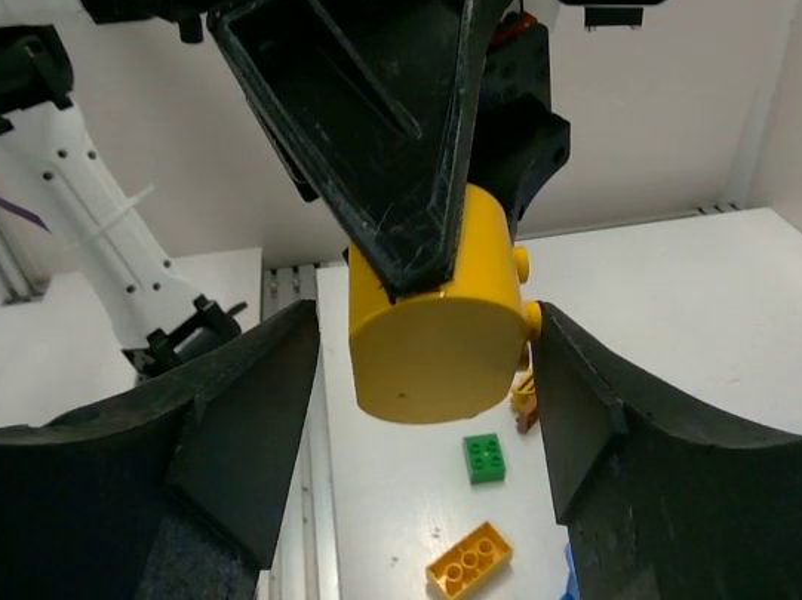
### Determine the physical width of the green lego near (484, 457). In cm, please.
3.5 cm.

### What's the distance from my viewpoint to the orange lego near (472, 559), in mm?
455 mm.

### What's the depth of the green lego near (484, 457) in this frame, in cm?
53.0 cm.

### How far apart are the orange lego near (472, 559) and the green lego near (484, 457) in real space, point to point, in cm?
9.3 cm.

